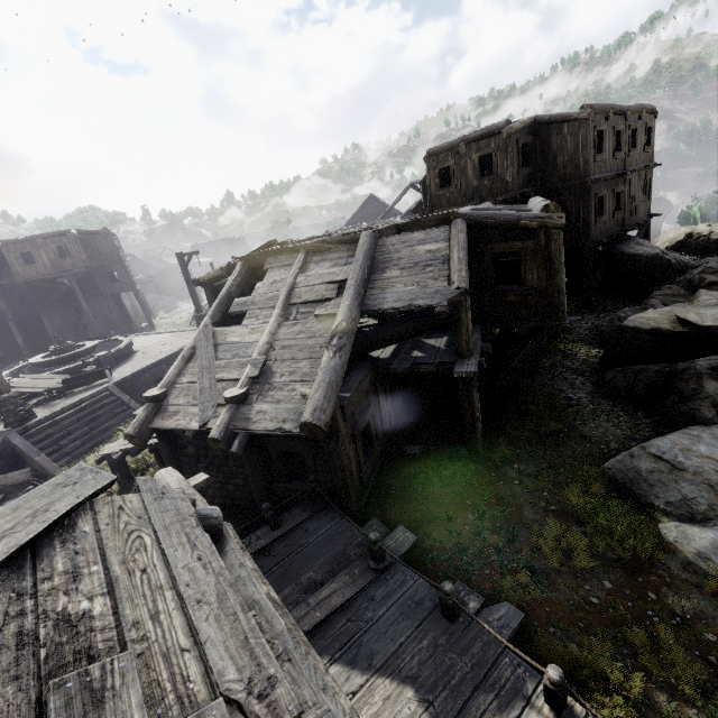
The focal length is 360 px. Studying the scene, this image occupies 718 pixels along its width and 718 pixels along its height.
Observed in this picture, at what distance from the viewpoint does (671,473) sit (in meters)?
6.99

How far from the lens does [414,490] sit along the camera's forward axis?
860cm

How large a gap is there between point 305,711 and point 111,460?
1067 cm

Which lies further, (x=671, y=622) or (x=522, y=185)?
(x=522, y=185)

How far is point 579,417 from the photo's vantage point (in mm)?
10008

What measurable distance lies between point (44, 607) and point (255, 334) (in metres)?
7.37

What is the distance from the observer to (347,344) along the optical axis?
7.64 meters

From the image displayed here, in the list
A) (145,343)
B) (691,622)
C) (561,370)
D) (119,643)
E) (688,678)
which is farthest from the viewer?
(145,343)

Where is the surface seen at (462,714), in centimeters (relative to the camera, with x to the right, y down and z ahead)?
(128, 439, 444)

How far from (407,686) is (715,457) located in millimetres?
6840

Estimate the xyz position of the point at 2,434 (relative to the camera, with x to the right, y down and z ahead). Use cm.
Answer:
(-1236, 263, 1246)

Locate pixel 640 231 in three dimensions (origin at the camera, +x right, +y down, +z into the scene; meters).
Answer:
(16.78, -7.60, 21.44)

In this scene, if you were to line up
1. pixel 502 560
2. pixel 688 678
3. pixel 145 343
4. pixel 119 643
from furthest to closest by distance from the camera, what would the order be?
pixel 145 343
pixel 502 560
pixel 688 678
pixel 119 643

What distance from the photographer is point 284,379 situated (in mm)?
7859

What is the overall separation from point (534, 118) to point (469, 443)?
16.0m

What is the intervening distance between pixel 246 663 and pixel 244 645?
0.38 ft

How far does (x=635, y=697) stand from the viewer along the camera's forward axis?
14.7 ft

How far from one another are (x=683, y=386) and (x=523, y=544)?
6.21 m

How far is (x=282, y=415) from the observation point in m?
7.17

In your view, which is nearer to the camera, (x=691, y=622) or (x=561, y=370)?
(x=691, y=622)

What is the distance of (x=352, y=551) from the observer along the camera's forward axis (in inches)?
280

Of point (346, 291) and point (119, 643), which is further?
point (346, 291)

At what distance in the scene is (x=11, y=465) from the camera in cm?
1245
